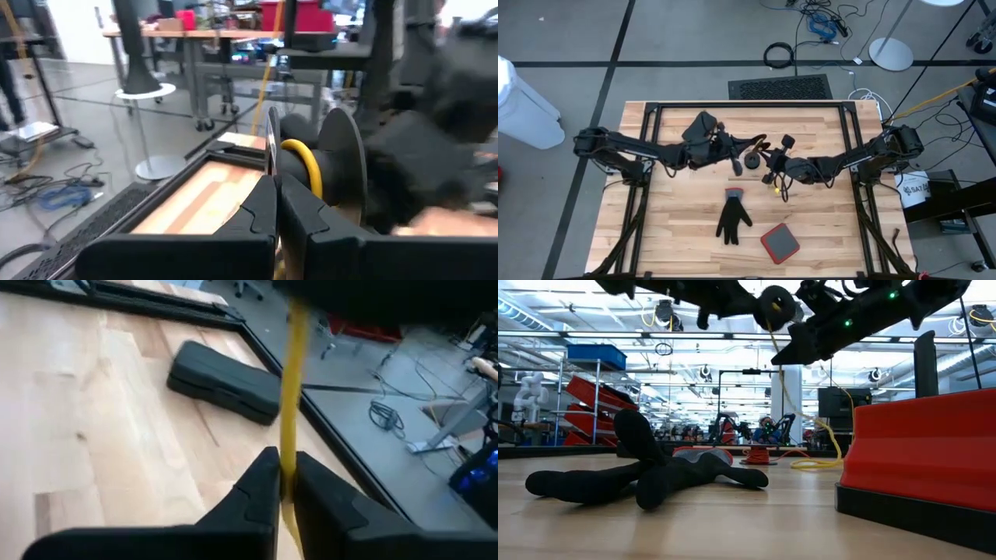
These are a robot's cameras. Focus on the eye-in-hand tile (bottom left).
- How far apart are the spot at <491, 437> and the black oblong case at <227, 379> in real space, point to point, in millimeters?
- 2383 millimeters.
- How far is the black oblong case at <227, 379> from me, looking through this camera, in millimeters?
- 403 millimeters.
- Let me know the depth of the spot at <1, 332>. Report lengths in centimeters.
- 35.2 centimeters.
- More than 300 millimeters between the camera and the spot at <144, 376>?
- Yes.
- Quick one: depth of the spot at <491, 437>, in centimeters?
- 207.1 centimeters.
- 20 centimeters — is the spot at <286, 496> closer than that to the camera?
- Yes.
